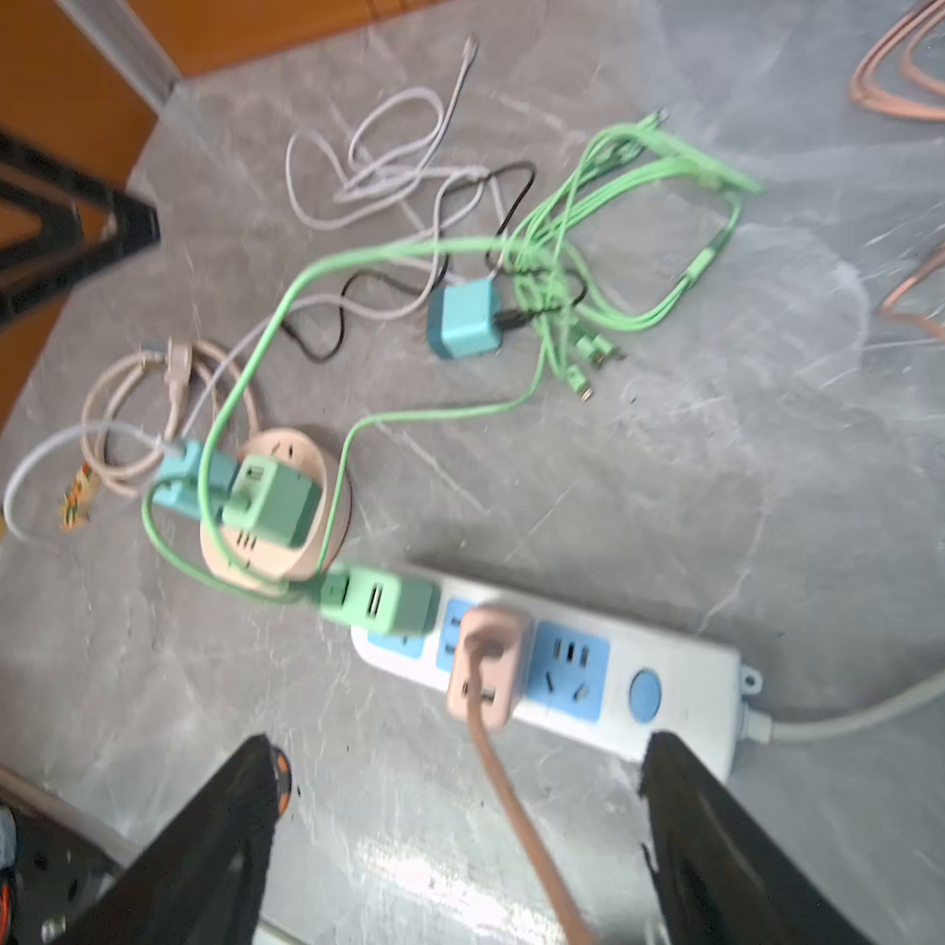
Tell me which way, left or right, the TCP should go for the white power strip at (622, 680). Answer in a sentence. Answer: That's right.
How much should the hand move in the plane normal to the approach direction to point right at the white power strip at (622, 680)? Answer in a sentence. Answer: It's 0.073 m to the right and 0.099 m down in the gripper's frame.
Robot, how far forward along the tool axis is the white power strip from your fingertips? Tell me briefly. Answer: Around 0.104 m to go.
